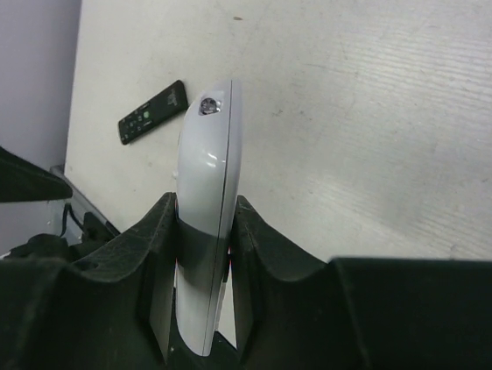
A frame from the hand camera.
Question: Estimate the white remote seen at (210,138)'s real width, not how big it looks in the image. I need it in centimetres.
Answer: 1.8 cm

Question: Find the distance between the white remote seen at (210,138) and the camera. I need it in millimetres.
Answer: 100 mm

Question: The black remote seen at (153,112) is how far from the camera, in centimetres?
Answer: 45.4 cm

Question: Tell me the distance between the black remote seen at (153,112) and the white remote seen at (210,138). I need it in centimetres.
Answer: 36.7 cm

